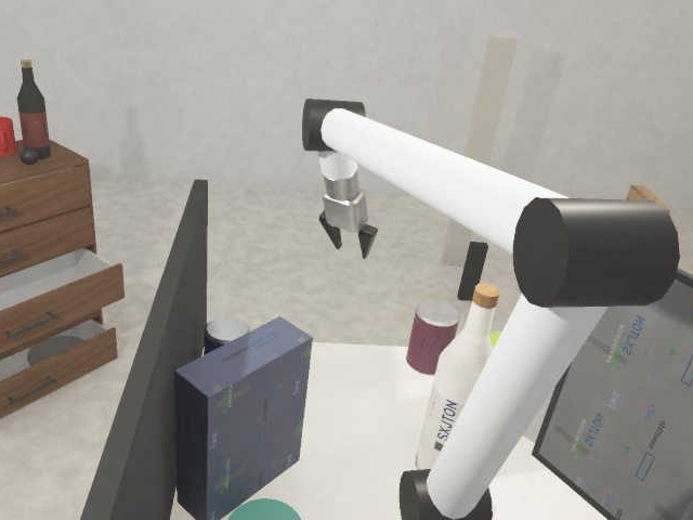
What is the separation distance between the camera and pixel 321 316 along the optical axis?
2844mm

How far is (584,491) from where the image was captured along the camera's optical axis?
0.766 m

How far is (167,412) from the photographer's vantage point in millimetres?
724

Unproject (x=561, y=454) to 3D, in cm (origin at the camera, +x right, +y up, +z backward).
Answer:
(26.0, -23.6, -78.2)

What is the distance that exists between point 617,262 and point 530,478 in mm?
649

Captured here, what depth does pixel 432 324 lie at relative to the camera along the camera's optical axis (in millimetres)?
1048

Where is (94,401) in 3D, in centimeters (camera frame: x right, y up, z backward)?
(-86.7, -48.7, -225.9)

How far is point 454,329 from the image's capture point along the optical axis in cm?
106.4

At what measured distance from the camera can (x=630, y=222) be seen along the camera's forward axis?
14.83 inches

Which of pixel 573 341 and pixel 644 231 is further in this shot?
pixel 573 341

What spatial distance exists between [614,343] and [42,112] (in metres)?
1.898

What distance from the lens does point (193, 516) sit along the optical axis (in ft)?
2.660

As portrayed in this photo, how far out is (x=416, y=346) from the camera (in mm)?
1085

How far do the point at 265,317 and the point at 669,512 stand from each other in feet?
7.287

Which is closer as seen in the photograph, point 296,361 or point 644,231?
point 644,231

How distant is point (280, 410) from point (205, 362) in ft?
0.430

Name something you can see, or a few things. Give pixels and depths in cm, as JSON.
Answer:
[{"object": "box", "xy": [239, 417], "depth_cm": 75.3}, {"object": "can", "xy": [431, 335], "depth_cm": 105.8}]
